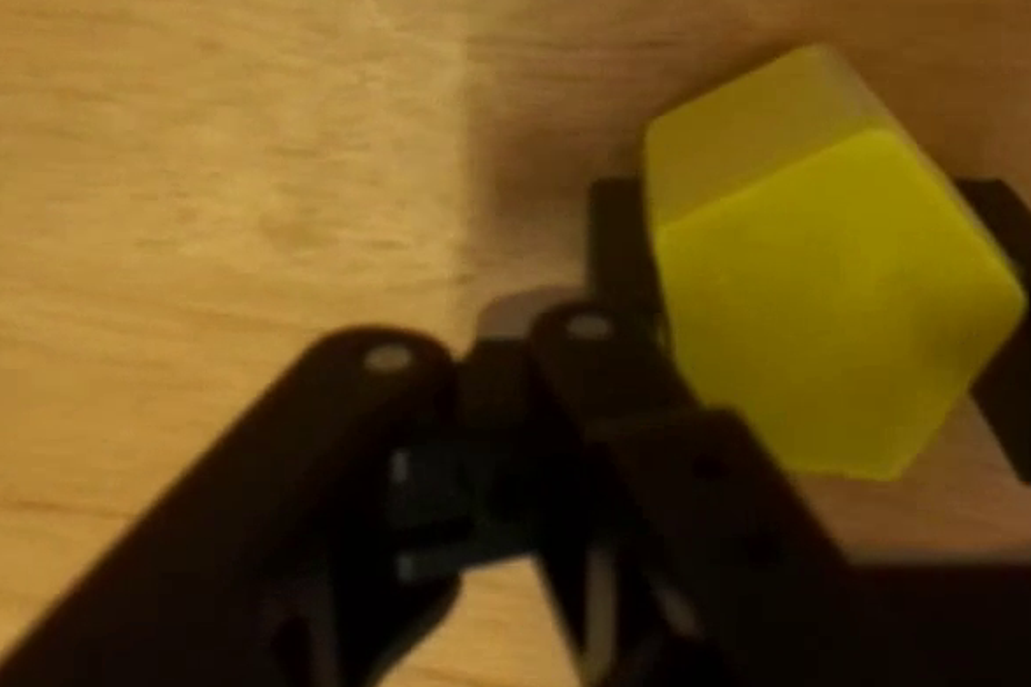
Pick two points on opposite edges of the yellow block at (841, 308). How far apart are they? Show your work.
True size ≈ 5.1 cm
Opposite edges: (669, 111), (942, 423)
Apparent size = sqrt((942 - 669)^2 + (423 - 111)^2) = 415 px
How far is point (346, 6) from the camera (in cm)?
17.7
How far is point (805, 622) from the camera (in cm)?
7.8
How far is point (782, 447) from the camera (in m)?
0.143
